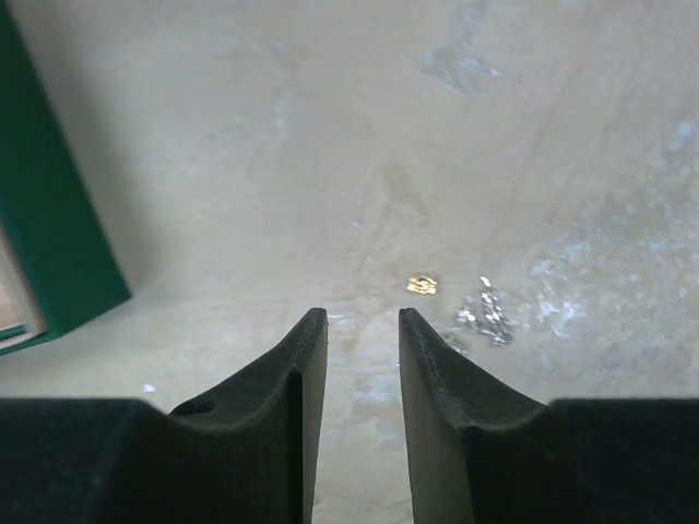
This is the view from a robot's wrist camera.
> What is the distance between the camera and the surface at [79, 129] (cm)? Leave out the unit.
23.4
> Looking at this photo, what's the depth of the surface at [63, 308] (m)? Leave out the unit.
0.200
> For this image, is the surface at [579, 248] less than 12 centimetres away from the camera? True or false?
false
